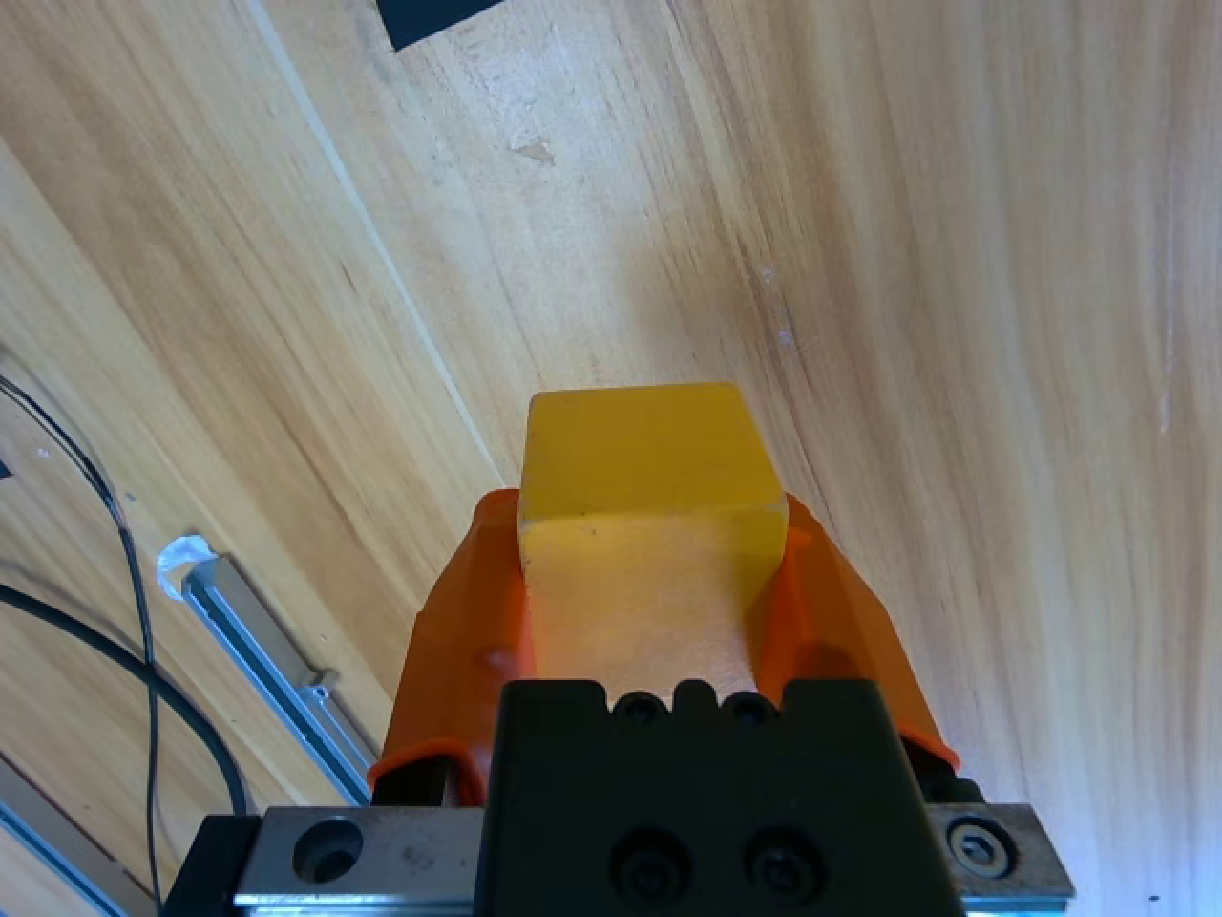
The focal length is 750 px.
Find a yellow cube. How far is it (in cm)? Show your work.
Position in the image: (652, 511)
Opposite edges: (519, 549), (786, 535)
Span in pixels = sqrt((786 - 519)^2 + (549 - 535)^2) = 267 px
Actual span: about 4.2 cm
Distance = focal length * actual span / span in pixels = 750 * 4.2 / 267 = 11.8 cm
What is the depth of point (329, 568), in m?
0.278
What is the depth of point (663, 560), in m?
0.119
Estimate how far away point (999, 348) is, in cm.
20.9
